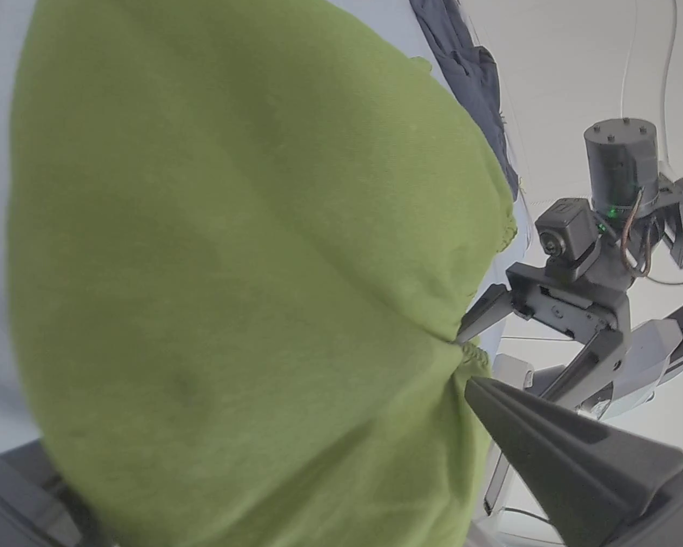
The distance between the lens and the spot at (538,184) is 67.8 centimetres.
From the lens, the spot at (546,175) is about 65.4 centimetres away.
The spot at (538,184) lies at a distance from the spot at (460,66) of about 55.2 centimetres.
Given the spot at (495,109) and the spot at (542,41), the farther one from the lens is the spot at (542,41).
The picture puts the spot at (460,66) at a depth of 30.4 centimetres.
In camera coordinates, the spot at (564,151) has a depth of 59.8 centimetres.
